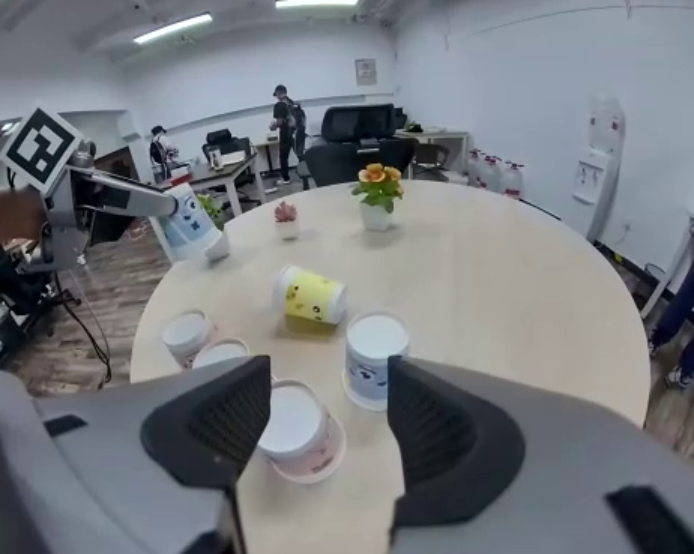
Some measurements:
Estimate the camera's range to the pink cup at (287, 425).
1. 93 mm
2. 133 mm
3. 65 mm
2.
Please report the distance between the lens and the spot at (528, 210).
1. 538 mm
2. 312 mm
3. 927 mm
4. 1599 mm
1.
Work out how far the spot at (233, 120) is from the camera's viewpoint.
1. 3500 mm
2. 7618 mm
1.
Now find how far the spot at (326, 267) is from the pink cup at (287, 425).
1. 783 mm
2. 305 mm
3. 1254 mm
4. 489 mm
2.
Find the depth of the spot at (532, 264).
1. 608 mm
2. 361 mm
2.
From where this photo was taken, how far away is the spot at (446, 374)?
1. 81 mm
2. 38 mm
1.
